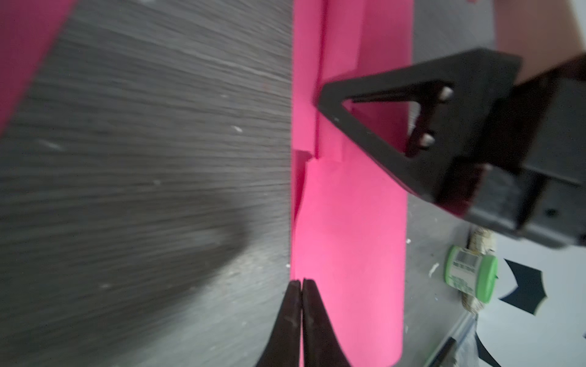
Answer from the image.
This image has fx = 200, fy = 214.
**To protect a centred gripper from the green-lidded jar, on which side should a bumper pad go, right or left?
A) left B) right**
B

**In the camera view, is neither 'the gripper is right of the green-lidded jar' nor 'the green-lidded jar is left of the gripper' false?
A) no B) yes**
A

